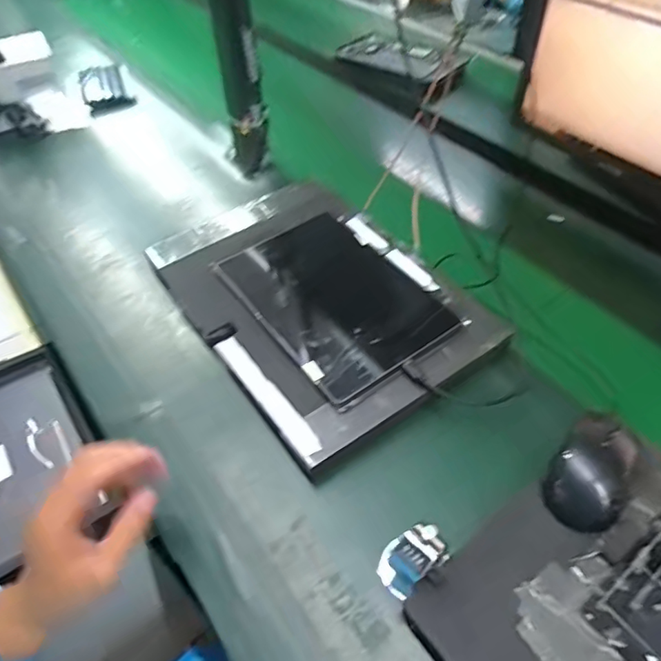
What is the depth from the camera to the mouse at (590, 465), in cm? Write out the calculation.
Opposite edges: (623, 425), (561, 524)
True size across the view ≈ 9.8 cm
Size in the image = √((623 - 561)² + (524 - 425)²) = 117 px
Focal length ≈ 530 px
Distance = focal length · true size / size in the image = 530 · 9.8 / 117 = 44.4 cm
